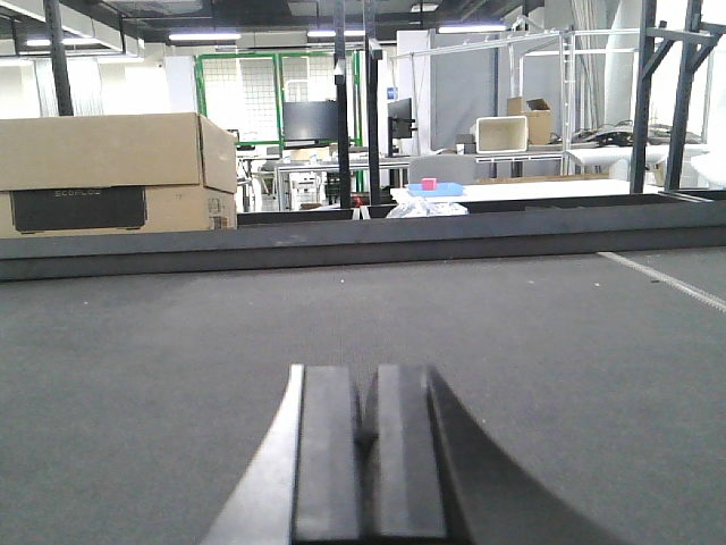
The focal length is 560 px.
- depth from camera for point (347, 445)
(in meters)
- Point (347, 445) sits about 0.090 m away.
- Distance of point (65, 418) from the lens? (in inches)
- About 20.4 in from the camera.
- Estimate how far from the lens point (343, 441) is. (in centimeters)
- 9.1 cm or so.
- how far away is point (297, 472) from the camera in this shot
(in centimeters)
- Somewhere near 8.6 cm.
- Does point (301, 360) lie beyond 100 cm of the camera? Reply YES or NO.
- NO.
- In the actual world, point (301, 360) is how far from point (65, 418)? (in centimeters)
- ~23.0 cm
